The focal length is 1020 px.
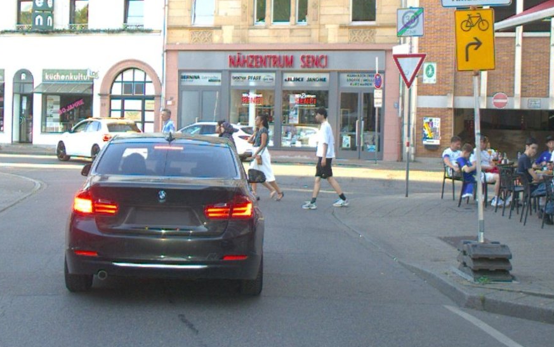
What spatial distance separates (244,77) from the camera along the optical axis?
44.5 m

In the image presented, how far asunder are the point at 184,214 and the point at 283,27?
3590 cm

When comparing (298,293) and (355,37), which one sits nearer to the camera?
(298,293)

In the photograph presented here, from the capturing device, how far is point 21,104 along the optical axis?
159 feet

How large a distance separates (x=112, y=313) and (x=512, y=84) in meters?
35.0

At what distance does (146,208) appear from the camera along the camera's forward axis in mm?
8506

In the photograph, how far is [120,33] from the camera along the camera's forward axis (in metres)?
46.1

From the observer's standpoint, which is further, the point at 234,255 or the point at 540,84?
the point at 540,84

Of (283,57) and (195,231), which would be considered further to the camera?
(283,57)

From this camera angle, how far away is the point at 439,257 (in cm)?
1298

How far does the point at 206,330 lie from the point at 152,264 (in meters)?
1.03

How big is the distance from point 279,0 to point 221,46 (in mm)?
6419

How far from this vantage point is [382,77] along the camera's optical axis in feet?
133

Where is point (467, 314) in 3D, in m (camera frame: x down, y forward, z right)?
(1.16, 9.07, 1.65)

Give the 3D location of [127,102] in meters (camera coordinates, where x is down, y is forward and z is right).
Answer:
(-3.10, 46.37, -6.82)

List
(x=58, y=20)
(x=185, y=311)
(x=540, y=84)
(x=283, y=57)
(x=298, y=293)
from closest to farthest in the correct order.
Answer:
1. (x=185, y=311)
2. (x=298, y=293)
3. (x=540, y=84)
4. (x=283, y=57)
5. (x=58, y=20)

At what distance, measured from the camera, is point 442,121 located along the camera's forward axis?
4180 cm

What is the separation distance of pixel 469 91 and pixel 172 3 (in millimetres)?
13571

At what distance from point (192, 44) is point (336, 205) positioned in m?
26.0

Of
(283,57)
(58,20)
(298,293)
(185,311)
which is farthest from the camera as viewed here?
(58,20)

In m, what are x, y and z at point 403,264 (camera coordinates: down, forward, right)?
(1.03, 12.39, 1.51)

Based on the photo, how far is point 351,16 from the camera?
43103 millimetres

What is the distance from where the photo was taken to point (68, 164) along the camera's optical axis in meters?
32.7
